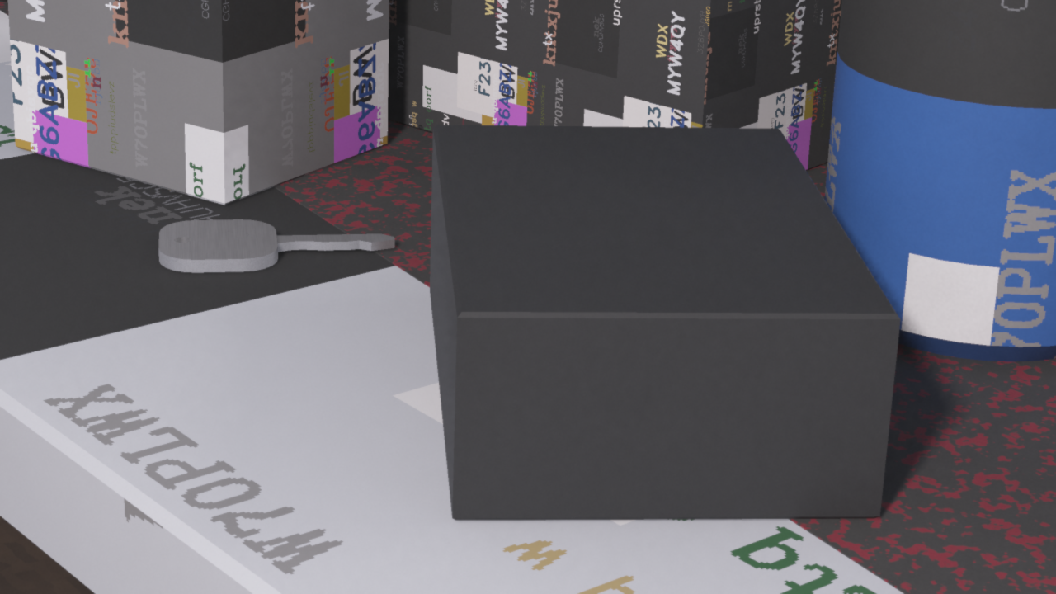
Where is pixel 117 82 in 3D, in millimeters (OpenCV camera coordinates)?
(-105, -55, 557)

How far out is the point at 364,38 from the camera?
58.0 cm

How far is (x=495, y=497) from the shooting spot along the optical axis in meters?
0.390

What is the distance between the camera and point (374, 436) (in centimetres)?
42.5

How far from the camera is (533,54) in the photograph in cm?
57.9

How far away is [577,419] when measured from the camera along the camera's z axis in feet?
1.264

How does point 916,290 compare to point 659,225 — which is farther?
point 916,290

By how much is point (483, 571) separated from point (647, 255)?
0.231 feet

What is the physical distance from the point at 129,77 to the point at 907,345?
0.211 metres

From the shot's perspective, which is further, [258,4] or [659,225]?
[258,4]

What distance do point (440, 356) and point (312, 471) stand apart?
42mm

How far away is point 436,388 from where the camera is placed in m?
0.447

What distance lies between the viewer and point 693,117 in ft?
1.799

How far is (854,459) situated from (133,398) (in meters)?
0.145

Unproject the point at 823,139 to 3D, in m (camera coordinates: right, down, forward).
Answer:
(0.081, -0.043, 0.593)

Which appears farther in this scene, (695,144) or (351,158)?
(351,158)

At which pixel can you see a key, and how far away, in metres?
(246, 245), 0.512 metres

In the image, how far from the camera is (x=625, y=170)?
0.455 m
